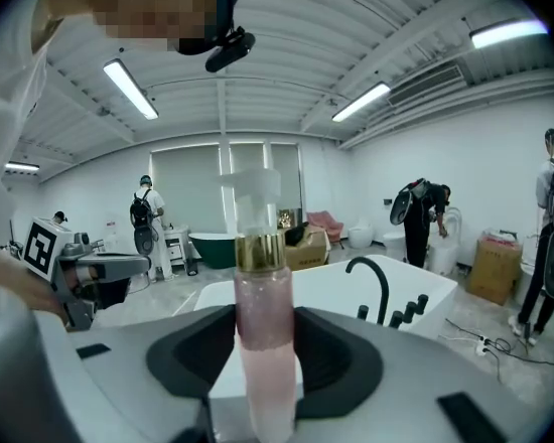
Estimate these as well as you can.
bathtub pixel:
column 325, row 279
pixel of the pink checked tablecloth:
Pink checked tablecloth not visible.
